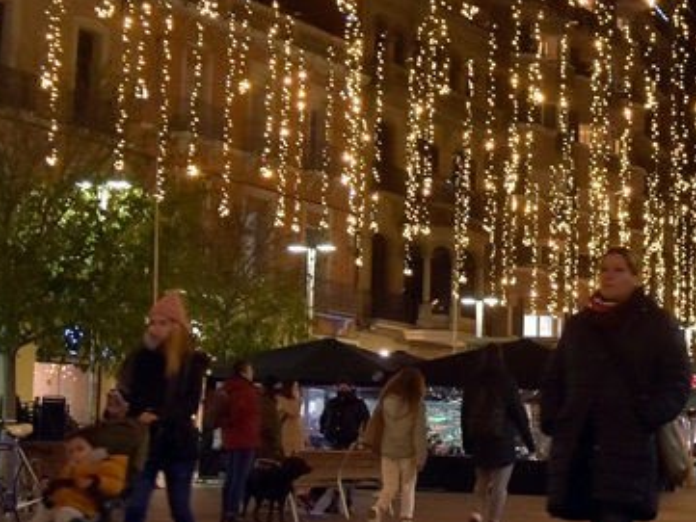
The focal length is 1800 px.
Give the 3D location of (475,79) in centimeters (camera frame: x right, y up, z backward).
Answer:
(369, 527, -5215)

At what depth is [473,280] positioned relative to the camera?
173ft

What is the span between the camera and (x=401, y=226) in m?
49.7

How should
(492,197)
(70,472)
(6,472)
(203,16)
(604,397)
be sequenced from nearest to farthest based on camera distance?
(604,397), (70,472), (6,472), (203,16), (492,197)

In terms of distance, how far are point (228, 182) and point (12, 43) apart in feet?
22.9

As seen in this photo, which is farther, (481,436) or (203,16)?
(203,16)

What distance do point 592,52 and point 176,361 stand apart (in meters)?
49.4

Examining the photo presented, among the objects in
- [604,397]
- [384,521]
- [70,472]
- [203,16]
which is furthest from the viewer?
[203,16]

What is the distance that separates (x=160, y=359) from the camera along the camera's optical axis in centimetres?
949

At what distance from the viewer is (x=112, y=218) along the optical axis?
31261 mm

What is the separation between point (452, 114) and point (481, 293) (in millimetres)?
5347

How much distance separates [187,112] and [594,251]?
19897mm

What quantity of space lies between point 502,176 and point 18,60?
1993 centimetres

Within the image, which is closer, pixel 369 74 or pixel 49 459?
pixel 49 459

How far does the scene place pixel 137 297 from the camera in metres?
31.6

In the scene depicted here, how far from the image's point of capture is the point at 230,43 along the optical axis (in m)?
41.7

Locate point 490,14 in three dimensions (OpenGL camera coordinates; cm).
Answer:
(431, 747, -5431)

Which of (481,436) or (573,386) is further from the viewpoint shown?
(481,436)

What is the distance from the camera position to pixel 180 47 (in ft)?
133

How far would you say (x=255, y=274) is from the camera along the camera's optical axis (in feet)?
127

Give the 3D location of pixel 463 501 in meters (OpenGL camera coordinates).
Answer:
(1.61, -3.37, -25.06)

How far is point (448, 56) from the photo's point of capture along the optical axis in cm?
5039

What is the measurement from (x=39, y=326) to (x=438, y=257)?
869 inches
